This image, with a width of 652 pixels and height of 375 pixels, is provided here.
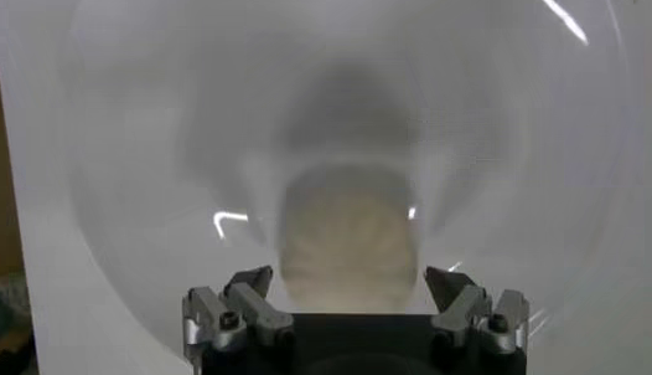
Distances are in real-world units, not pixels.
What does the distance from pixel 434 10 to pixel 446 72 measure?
3.7 cm

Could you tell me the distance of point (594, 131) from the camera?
25.0 cm

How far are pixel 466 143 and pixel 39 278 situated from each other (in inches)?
11.10

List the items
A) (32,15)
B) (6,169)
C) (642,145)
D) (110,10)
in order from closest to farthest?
(110,10)
(32,15)
(642,145)
(6,169)

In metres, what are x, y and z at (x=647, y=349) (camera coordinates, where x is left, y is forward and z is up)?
(-0.228, 0.285, -0.114)

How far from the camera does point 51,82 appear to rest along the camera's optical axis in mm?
241

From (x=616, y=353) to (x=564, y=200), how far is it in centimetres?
12.2

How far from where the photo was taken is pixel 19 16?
23.4 cm

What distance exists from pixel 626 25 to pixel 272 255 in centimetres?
26.7

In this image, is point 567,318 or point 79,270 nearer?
point 79,270

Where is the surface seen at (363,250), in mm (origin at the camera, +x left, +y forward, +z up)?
(-24, 258, -40)

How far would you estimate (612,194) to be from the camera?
267mm

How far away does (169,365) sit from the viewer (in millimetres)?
268

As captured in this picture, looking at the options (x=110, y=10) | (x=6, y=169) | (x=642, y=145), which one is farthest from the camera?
(x=6, y=169)

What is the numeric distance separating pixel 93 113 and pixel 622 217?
1.105 ft

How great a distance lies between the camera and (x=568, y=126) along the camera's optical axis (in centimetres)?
24.9

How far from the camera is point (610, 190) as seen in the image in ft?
0.87

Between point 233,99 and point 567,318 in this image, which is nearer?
point 233,99

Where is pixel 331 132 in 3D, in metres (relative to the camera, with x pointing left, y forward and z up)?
(-0.003, 0.249, 0.034)

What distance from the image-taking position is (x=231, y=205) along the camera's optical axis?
0.25 meters

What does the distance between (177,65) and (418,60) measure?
141mm

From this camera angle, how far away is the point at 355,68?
0.796 feet
